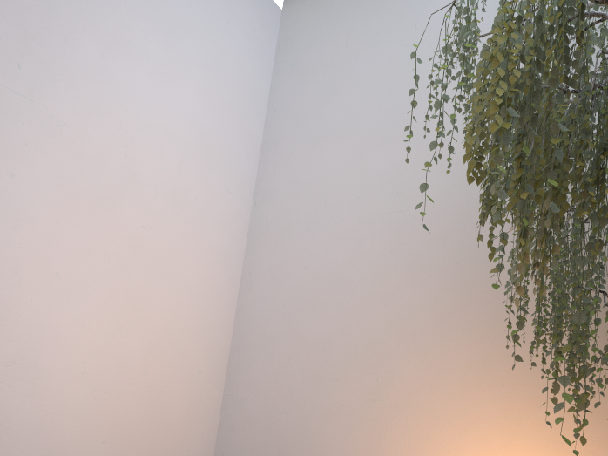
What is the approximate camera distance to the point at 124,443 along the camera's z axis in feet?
10.2

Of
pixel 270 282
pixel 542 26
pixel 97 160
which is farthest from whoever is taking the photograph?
pixel 270 282

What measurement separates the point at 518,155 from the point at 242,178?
2.37 m

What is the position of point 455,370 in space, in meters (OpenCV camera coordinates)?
(0.64, 0.60, 3.04)

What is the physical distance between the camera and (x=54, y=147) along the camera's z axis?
2.95 m

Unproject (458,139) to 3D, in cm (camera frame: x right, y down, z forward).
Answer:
(70, -41, 340)

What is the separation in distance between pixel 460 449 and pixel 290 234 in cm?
139

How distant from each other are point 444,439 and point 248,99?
6.56 ft

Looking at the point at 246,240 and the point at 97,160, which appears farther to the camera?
the point at 246,240

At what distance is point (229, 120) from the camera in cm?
380

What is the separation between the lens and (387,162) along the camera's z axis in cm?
357

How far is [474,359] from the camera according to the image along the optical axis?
3.01 metres

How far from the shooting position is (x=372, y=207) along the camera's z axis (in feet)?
11.6

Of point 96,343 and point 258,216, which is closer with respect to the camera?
point 96,343

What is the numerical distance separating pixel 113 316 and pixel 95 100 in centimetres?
83

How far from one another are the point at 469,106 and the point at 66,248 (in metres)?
1.55

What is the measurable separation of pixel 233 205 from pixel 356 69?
910mm

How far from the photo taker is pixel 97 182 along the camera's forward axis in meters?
3.10

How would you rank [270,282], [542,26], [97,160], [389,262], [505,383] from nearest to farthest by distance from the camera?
[542,26] < [505,383] < [97,160] < [389,262] < [270,282]

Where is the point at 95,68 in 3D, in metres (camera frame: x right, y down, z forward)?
(-0.78, -0.59, 3.13)

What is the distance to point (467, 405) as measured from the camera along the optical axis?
2.96 m

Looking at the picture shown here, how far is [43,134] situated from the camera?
2913 mm
